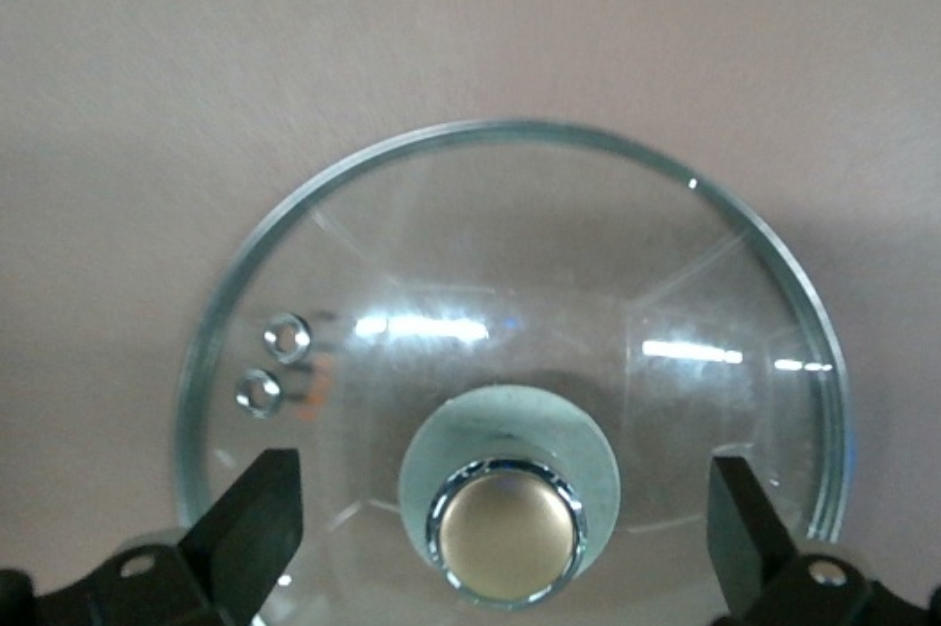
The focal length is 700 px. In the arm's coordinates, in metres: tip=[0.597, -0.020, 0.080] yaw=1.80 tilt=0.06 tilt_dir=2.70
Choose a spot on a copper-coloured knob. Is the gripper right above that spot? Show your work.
Copper-coloured knob: at (505, 530)
Going straight down, the gripper lands at: (510, 421)
Gap right in the image ≈ -0.002 m
Gap up in the image ≈ -0.023 m
Image right, in the arm's axes = (cos(yaw), sin(yaw)) = (cos(1.80), sin(1.80)) = (-0.227, 0.974)
Image up, in the arm's axes = (-sin(yaw), cos(yaw)) = (-0.974, -0.227)
Move = gap right * image right + gap up * image up = -0.002 * (-0.227, 0.974) + (-0.023) * (-0.974, -0.227) = (0.023, 0.003) m
Target = tip + move = (0.597, -0.020) + (0.023, 0.003) = (0.620, -0.017) m
Length of the move = sqrt(0.023^2 + 0.003^2) = 0.023 m
Lined up (within 0.02 m)? 0.023 >= 0.02, so no
